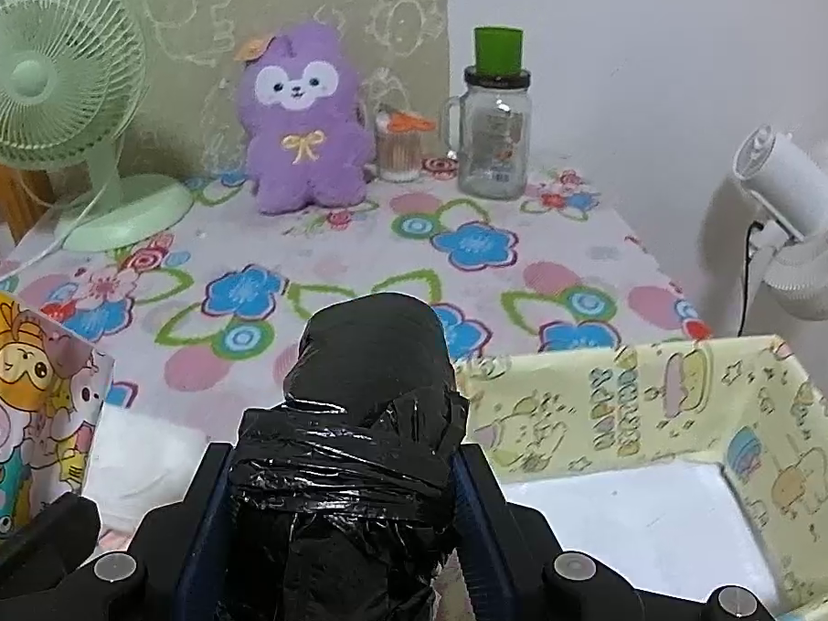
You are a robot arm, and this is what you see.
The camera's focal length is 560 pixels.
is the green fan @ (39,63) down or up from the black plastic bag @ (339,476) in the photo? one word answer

up

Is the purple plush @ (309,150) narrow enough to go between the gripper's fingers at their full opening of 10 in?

yes

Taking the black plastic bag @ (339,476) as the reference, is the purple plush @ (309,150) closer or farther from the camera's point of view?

farther

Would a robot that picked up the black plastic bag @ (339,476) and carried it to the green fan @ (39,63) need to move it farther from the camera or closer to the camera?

farther

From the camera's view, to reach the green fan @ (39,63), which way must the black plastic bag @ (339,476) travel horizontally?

left

